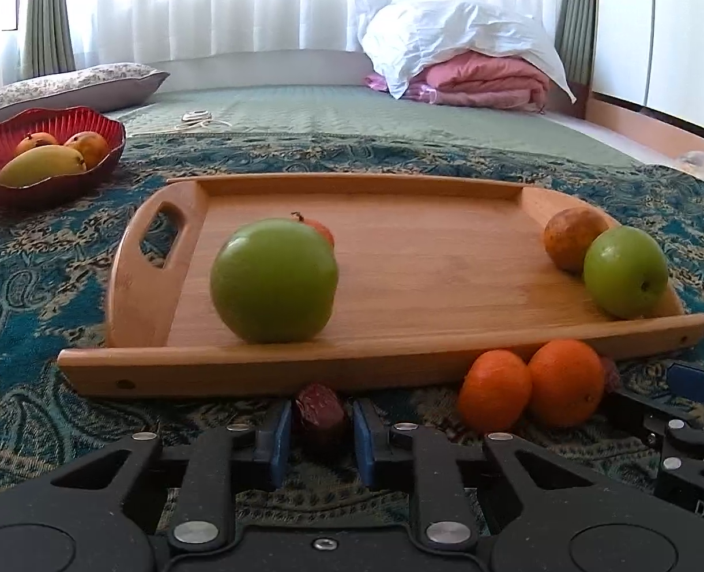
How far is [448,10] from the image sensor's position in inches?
49.64

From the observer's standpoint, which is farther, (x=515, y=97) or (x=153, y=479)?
(x=515, y=97)

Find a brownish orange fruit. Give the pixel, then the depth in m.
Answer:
[573,237], 0.277 m

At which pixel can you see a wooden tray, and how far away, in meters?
(414, 281), 0.266 meters

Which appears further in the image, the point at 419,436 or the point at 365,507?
the point at 365,507

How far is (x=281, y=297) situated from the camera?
0.566 feet

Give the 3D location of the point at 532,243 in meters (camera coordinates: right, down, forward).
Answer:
(0.150, -0.036, 0.335)

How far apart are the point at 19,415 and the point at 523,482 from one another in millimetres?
193

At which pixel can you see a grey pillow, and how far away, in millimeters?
(68,89), 999 millimeters

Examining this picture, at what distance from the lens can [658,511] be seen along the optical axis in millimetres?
55

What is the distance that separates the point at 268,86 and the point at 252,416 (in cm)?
162.6

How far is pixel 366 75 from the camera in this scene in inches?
63.33

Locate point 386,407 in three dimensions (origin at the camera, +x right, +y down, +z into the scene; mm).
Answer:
(15, 52, 180)

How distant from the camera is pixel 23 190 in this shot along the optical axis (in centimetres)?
34.1

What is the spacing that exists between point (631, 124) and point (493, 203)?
1.39 m

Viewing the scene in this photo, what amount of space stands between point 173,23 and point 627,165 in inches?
63.71

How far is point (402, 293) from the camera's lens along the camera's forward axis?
253 millimetres

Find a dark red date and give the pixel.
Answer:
(322, 414)

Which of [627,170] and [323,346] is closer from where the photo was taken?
[323,346]

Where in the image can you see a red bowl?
(39, 157)

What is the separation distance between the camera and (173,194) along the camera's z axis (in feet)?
1.01

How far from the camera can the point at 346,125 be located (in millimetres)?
798
